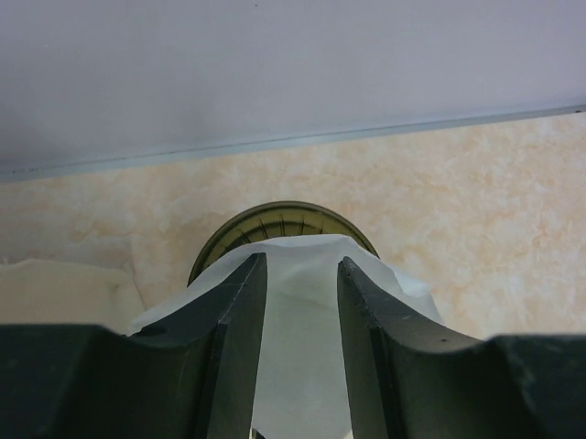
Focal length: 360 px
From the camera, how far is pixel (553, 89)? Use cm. 48.9 cm
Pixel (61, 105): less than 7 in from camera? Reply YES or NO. NO
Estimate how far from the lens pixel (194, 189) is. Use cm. 39.8 cm
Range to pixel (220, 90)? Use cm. 32.7 cm
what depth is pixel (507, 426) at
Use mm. 31 mm
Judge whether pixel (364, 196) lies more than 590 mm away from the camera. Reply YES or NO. NO
